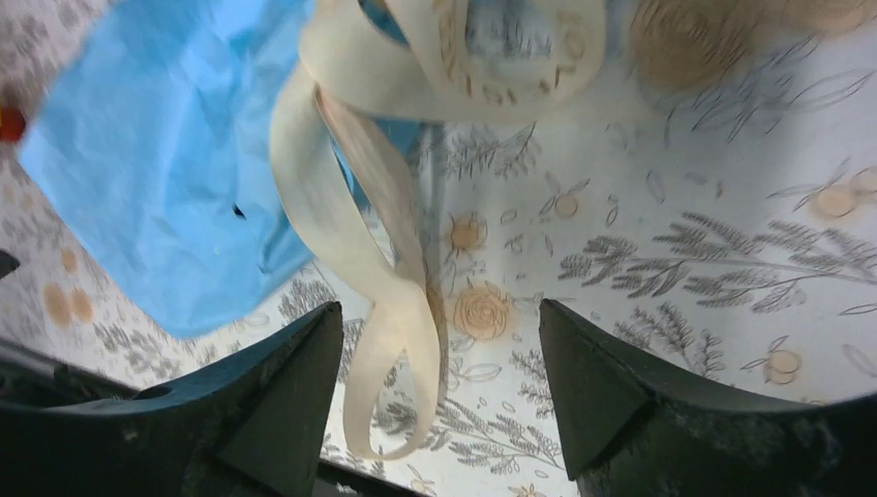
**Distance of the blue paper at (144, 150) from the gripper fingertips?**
approx 165 millimetres

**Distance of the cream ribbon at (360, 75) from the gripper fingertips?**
approx 77 millimetres

